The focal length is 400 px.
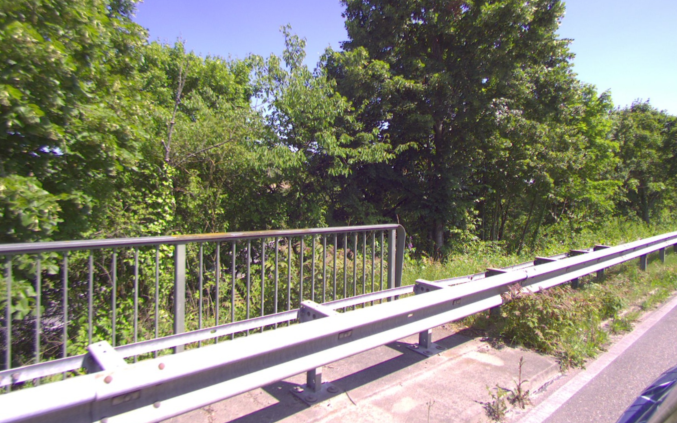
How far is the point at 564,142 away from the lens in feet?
45.4

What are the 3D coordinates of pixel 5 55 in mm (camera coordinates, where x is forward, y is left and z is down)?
(3237, 2777, -1252)

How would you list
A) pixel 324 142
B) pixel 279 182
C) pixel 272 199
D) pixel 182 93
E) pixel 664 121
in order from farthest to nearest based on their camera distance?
pixel 664 121, pixel 279 182, pixel 272 199, pixel 324 142, pixel 182 93

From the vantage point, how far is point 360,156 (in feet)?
25.8

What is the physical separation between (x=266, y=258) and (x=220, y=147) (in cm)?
254

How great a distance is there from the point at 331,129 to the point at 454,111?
373cm

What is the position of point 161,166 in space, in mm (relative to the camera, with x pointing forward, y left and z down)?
(7410, 3311, -805)

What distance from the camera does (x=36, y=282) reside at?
849 centimetres

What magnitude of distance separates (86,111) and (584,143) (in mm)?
14646

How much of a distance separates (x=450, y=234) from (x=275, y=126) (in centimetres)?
602

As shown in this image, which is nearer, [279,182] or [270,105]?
[270,105]

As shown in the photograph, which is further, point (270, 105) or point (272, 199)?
point (272, 199)

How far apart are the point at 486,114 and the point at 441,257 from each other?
3850 mm

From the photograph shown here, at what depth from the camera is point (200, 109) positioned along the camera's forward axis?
27.8 ft

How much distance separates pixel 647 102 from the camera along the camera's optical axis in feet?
92.9

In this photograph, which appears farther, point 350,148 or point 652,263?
point 652,263

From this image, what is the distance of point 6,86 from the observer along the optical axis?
10.5 ft

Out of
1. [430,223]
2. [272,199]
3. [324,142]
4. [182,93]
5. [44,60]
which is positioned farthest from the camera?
[430,223]

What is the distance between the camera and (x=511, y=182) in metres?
14.9

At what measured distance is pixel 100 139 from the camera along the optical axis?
13.9 ft

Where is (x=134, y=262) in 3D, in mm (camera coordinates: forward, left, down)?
(5676, 2899, 703)

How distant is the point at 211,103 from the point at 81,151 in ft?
20.4

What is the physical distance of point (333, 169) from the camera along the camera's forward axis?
8.18 metres
